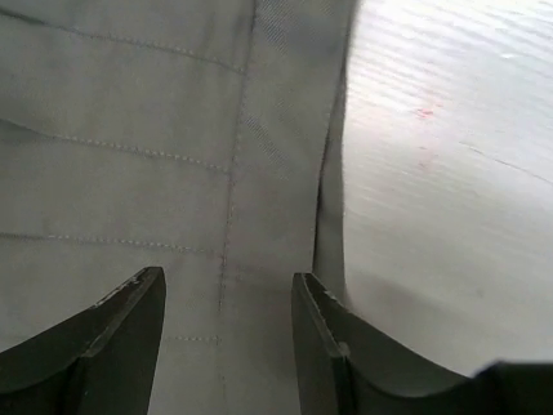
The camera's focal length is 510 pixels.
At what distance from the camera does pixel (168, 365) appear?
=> 23.3 centimeters
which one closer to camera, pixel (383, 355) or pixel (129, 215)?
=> pixel (383, 355)
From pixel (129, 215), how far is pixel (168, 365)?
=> 7.3 centimeters
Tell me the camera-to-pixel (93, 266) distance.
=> 22.9 centimeters
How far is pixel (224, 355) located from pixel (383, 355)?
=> 16.0 centimeters
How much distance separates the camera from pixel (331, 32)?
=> 20.9 centimeters
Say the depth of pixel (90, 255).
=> 22.8 centimeters
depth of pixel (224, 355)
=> 23.4 centimeters
